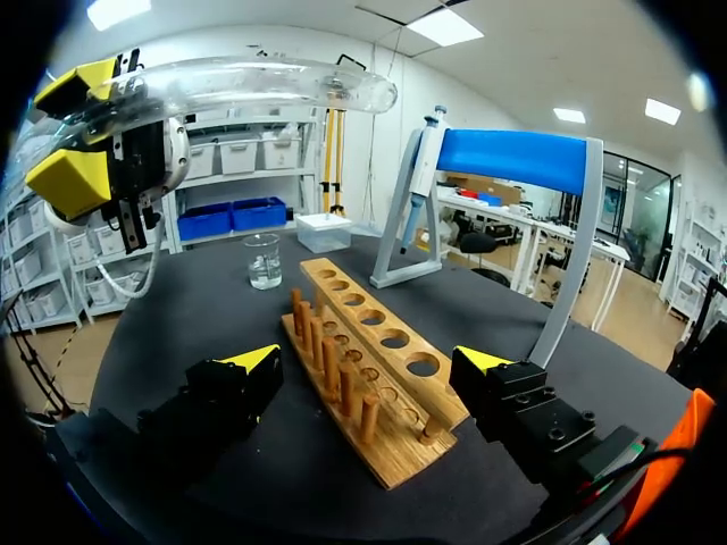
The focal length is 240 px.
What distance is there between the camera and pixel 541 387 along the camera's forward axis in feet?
0.187

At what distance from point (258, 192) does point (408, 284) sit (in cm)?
210.5

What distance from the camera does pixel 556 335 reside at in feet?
0.591

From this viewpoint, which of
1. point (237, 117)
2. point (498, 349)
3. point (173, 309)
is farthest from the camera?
point (237, 117)

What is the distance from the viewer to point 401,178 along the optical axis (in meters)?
0.366

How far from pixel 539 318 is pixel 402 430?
304 millimetres

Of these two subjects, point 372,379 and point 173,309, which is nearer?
point 372,379

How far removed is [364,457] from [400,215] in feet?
1.102

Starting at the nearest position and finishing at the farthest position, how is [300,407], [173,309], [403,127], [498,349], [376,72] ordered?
[300,407]
[498,349]
[173,309]
[376,72]
[403,127]

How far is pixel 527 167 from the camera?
21.1 cm

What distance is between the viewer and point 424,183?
12.20 inches

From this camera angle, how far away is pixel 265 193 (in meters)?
2.088

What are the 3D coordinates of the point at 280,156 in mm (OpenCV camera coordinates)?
(-639, -787, 1522)

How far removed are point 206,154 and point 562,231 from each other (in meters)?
2.505

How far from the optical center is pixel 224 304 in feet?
1.085

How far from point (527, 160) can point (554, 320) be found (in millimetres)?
178

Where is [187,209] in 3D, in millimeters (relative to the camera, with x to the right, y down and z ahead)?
(-1641, -505, 1682)

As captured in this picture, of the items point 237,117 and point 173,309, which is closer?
point 173,309

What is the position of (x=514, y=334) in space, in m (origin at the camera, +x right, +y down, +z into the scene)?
(0.207, 0.099, 0.285)

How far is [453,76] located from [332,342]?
162.00 inches

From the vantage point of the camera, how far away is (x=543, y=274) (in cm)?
241.7

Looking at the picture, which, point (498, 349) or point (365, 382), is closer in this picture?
point (365, 382)

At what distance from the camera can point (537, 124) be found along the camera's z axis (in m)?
3.727
